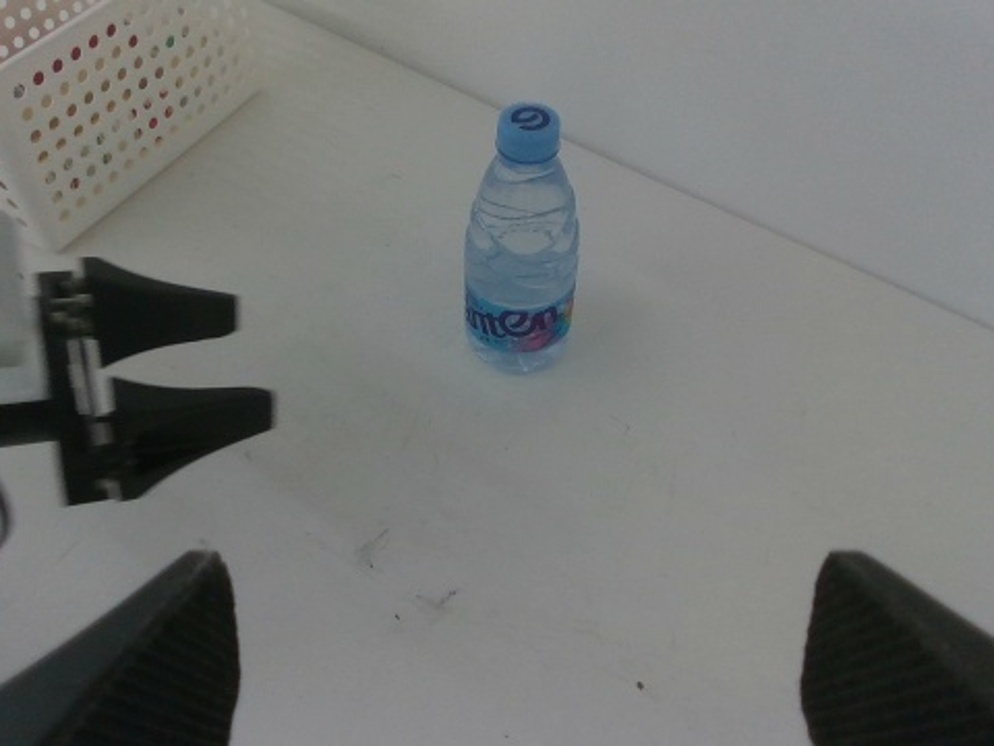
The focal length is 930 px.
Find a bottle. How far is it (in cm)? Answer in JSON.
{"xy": [522, 247], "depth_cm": 49.0}
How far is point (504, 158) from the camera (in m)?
0.47
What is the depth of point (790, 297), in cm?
61.8
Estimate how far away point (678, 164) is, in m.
0.67
